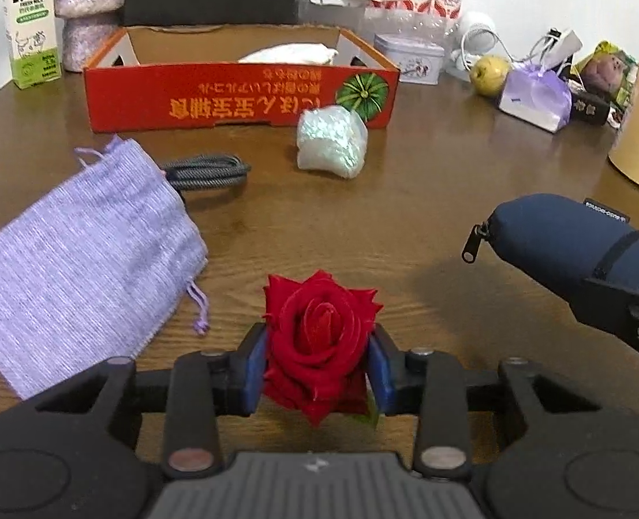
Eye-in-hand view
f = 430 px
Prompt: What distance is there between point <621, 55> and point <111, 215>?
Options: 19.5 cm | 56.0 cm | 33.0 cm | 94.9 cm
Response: 94.9 cm

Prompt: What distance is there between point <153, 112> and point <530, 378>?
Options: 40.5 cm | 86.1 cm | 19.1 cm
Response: 40.5 cm

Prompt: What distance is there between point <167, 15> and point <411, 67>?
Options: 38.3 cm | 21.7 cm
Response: 38.3 cm

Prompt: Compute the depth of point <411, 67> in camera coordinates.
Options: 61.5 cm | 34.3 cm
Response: 61.5 cm

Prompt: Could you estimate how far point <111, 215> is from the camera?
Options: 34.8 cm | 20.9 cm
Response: 20.9 cm

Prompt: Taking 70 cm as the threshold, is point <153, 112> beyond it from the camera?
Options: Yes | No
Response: No

